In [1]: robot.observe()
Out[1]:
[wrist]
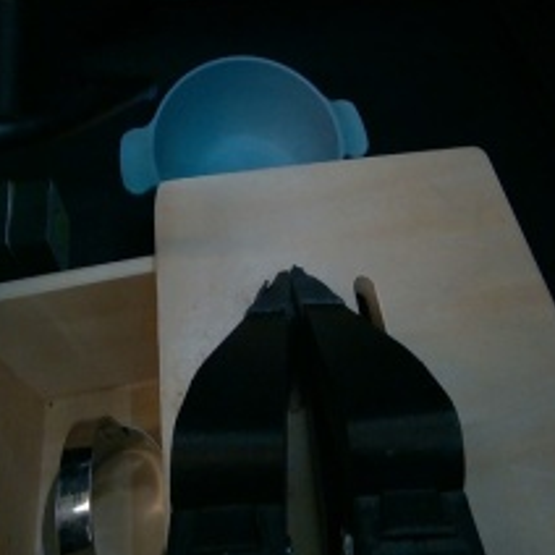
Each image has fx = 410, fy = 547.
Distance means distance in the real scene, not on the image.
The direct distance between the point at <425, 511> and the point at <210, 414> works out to 1.5 in.
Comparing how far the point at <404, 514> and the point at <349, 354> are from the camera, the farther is the point at <349, 354>.
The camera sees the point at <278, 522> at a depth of 2.8 in.
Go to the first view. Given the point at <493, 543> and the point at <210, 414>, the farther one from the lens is the point at <493, 543>.
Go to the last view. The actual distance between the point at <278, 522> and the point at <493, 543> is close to 3.4 in.
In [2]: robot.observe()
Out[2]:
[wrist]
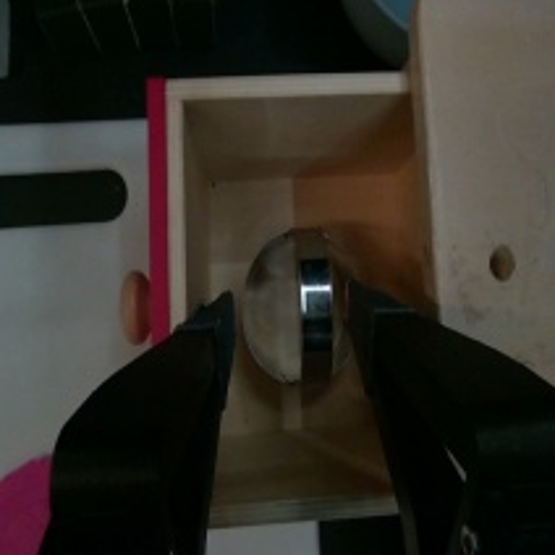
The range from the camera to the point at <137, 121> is 9.1 in.
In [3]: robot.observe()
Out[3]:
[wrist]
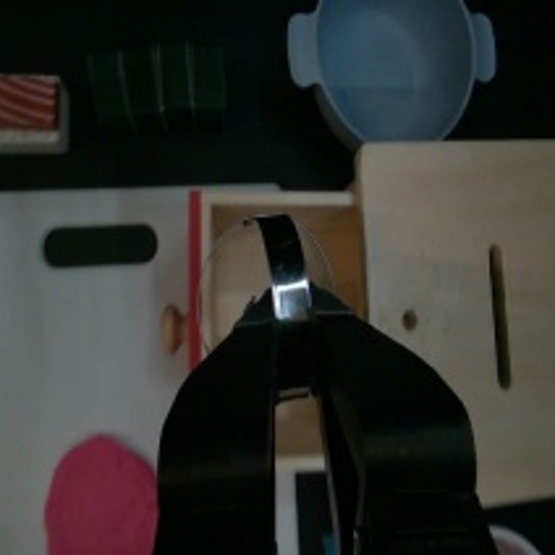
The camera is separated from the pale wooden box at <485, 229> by 9.4 in.
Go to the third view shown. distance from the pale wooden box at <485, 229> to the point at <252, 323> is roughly 7.2 in
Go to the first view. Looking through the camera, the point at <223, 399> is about 3.1 in away.
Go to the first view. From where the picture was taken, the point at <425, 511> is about 2.8 in away.
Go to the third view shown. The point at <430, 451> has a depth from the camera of 2.8 in.
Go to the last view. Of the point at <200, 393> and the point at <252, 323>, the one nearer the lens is the point at <200, 393>.
